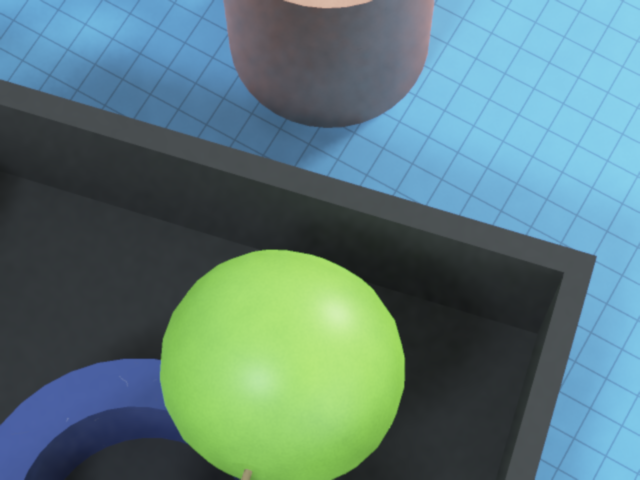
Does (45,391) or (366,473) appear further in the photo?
(366,473)

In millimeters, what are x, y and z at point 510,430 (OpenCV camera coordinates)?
(67, 67, 569)

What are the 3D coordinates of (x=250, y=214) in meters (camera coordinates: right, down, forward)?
(-0.024, -0.009, 0.564)

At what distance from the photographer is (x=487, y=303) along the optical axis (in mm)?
572

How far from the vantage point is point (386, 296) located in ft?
1.941

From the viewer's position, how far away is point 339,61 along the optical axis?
56.2 cm

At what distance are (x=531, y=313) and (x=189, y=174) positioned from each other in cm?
13.0

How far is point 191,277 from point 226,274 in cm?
11.6

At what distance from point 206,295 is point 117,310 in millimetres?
121

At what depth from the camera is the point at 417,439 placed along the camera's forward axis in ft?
1.884

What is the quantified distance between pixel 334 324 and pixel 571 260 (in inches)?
3.75

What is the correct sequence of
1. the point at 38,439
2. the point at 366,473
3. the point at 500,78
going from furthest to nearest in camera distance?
the point at 500,78 → the point at 366,473 → the point at 38,439

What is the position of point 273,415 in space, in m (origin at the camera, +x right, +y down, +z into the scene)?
(-0.013, 0.050, 0.461)

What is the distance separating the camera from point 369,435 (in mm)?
477

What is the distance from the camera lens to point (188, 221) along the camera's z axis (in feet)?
1.947

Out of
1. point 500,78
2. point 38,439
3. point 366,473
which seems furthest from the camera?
point 500,78

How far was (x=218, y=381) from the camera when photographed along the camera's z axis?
464 mm

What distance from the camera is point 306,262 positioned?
48.1cm

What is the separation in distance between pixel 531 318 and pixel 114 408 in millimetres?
151

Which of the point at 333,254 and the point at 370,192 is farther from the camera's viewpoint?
the point at 333,254

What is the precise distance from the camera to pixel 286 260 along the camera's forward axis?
0.480 meters

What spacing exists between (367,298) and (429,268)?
0.079 meters

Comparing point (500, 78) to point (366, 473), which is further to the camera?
point (500, 78)
